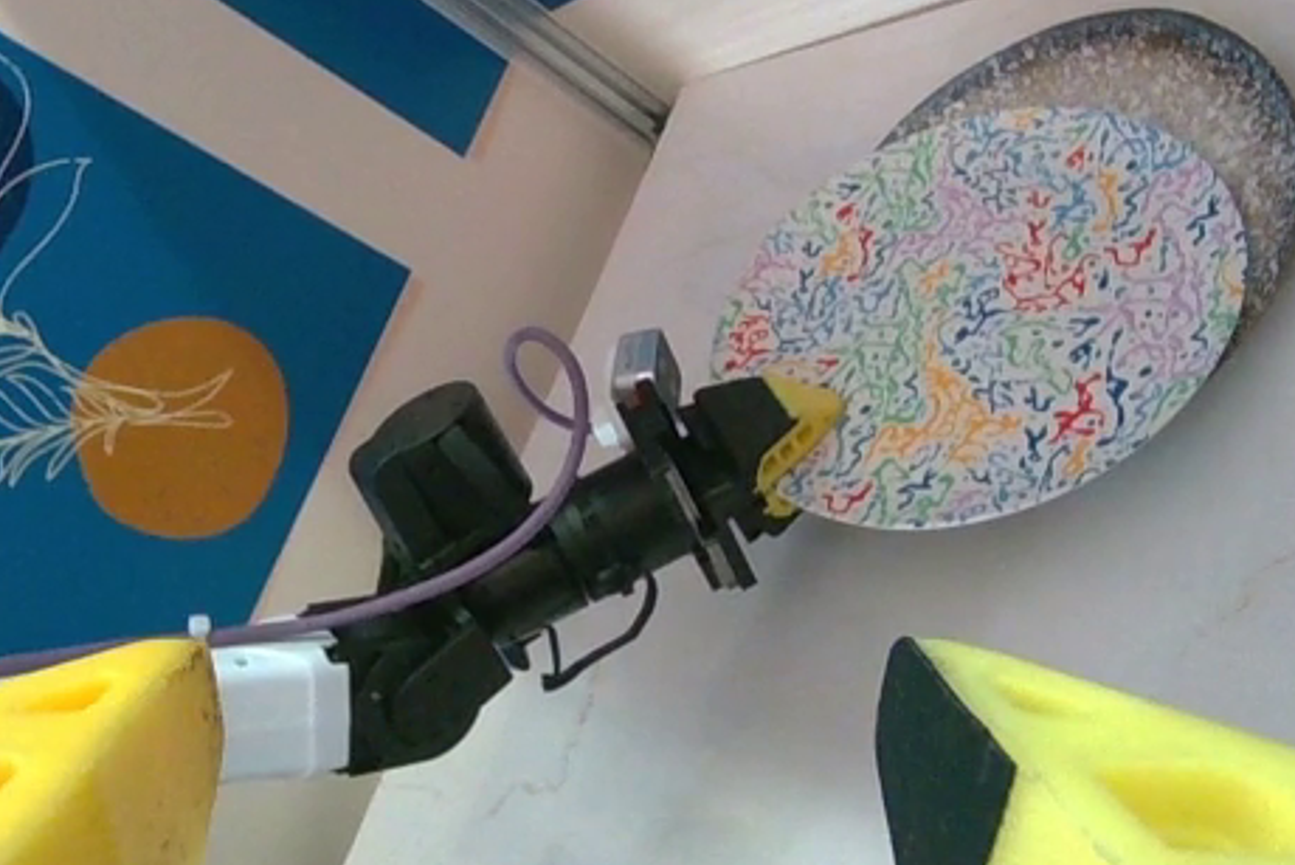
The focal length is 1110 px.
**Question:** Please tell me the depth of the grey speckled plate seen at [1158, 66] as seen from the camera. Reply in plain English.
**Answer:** The camera depth at the grey speckled plate seen at [1158, 66] is 54.6 centimeters.

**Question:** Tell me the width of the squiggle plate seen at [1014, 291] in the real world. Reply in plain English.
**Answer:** The true width of the squiggle plate seen at [1014, 291] is 18.9 centimeters.

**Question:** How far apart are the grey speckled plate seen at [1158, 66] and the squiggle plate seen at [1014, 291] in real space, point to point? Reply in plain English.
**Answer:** Measured in 3D, the distance from the grey speckled plate seen at [1158, 66] to the squiggle plate seen at [1014, 291] is 13.9 centimeters.

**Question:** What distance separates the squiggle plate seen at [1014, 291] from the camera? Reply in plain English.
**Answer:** Measured from the camera, the squiggle plate seen at [1014, 291] is 52.7 centimeters away.

